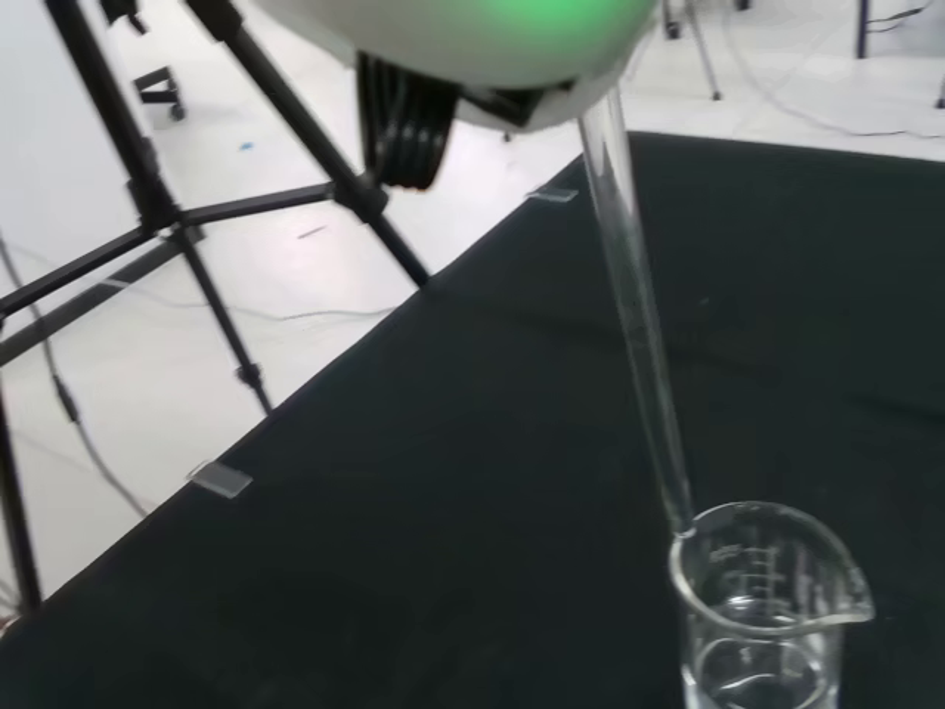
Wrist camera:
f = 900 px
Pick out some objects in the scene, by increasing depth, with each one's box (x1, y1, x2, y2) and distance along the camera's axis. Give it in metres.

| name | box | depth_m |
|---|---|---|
| clear glass beaker | [670, 502, 874, 709] | 0.406 |
| black tripod | [0, 0, 428, 614] | 0.779 |

